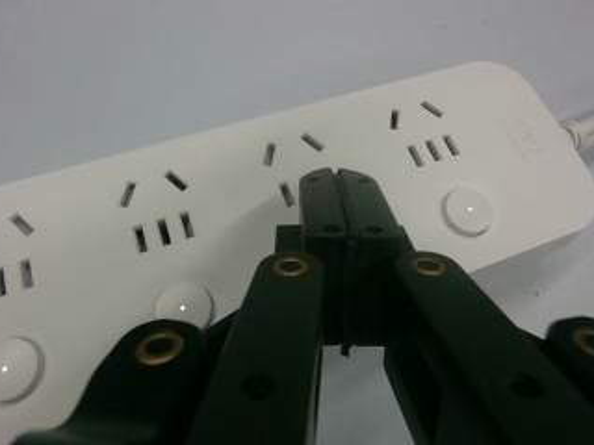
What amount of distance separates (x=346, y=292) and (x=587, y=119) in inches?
5.07

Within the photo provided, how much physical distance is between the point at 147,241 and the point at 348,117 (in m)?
0.071

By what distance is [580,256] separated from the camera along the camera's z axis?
0.149 metres

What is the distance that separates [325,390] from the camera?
12.7 centimetres

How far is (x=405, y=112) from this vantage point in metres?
0.130

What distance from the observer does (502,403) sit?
49 millimetres

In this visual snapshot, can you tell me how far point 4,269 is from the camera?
0.105 metres

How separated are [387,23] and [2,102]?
16.9 centimetres

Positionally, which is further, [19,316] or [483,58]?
[483,58]

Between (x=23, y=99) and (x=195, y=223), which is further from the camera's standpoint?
(x=23, y=99)

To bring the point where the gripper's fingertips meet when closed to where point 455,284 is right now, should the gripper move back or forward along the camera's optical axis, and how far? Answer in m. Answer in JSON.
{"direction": "back", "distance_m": 0.040}

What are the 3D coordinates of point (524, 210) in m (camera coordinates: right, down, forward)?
(0.068, -0.004, 0.119)

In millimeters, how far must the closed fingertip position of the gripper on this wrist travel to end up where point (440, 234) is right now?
29

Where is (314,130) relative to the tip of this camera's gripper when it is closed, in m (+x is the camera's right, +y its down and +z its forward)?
(-0.007, -0.031, 0.014)

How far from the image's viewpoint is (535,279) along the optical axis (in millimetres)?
145

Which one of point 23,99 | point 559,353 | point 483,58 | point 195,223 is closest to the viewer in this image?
point 559,353

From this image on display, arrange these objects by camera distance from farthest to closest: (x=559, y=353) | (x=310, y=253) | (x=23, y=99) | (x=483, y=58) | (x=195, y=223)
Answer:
(x=483, y=58)
(x=23, y=99)
(x=195, y=223)
(x=310, y=253)
(x=559, y=353)

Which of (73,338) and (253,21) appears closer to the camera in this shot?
(73,338)

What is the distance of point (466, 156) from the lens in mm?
125

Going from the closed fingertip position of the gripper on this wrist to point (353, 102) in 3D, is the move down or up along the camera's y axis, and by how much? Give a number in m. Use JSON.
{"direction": "up", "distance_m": 0.041}

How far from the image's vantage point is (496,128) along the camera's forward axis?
129 mm

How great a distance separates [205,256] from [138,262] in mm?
17

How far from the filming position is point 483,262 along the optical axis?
0.369 feet

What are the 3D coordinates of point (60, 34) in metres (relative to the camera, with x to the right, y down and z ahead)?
(-0.103, -0.082, 0.176)

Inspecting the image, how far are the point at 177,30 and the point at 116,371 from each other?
0.543 feet

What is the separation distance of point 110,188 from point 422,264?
0.087m

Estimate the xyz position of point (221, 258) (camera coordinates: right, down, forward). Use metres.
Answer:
(-0.020, 0.010, 0.109)
